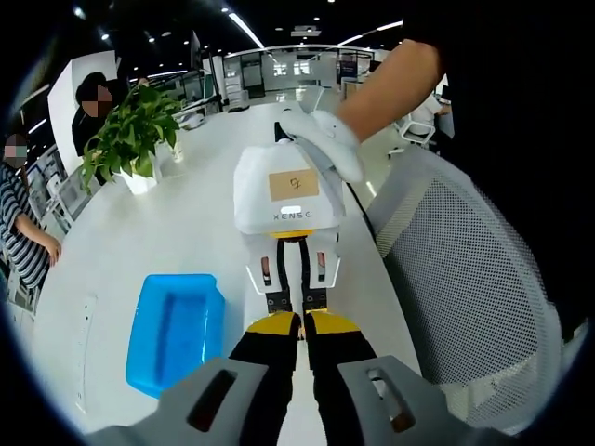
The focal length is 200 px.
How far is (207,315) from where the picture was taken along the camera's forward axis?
18.0cm

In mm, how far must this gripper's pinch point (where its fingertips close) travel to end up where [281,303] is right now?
58

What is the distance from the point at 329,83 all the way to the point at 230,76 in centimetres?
275.4

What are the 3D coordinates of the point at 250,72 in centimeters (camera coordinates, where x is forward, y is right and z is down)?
(397.6, -134.5, -408.8)

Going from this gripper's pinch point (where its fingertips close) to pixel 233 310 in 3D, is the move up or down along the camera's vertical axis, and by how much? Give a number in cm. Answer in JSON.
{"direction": "down", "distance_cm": 5.8}

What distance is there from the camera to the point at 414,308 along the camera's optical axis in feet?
0.75

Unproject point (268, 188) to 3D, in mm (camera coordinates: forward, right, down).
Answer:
(98, -17, -18)

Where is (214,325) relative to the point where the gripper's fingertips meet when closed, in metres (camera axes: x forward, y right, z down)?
(0.074, -0.104, 0.060)

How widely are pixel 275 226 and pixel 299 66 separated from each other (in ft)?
18.86

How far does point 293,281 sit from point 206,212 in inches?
9.93

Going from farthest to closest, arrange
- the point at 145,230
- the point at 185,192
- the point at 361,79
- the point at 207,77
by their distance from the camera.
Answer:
the point at 361,79, the point at 207,77, the point at 185,192, the point at 145,230

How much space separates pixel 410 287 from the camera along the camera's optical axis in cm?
24.8

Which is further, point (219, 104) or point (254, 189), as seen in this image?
point (219, 104)

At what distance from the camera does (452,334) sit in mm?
154

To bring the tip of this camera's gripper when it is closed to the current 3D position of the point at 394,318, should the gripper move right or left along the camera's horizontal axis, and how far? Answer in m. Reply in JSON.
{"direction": "right", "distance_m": 0.117}

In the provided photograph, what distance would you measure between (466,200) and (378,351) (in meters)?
0.21

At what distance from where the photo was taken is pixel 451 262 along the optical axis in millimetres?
185

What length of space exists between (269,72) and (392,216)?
562.0cm

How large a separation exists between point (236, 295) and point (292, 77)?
5679 mm

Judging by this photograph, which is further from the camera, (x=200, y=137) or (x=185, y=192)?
(x=200, y=137)

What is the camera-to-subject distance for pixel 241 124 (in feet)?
3.00

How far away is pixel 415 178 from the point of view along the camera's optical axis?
25.0cm

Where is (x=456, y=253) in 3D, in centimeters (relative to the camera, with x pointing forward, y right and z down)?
(18.0, 18.9, 3.5)

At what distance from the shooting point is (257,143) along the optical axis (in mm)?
663

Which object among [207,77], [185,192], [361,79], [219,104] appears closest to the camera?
[185,192]

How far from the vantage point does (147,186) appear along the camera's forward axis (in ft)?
1.62

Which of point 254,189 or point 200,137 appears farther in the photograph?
point 200,137
